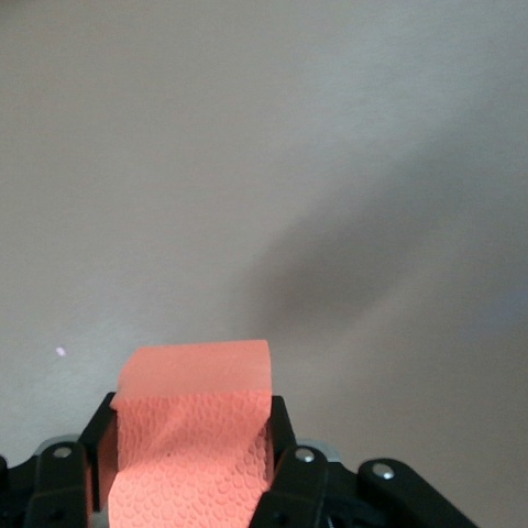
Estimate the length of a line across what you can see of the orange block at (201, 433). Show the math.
Physical size ≈ 5.0 cm
Edge pixels: (118, 433), (268, 433)
Size in the image = 268 - 118 = 150 px
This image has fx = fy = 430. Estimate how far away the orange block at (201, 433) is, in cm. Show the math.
Distance = focal length · physical size / size in the image = 430 · 5.0 / 150 = 14.3 cm
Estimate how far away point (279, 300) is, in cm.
33.6
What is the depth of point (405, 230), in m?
0.33
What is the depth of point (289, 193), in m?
0.33
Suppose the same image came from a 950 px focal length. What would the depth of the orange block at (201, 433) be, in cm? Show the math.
Distance = focal length · physical size / size in the image = 950 · 5.0 / 150 = 31.7 cm
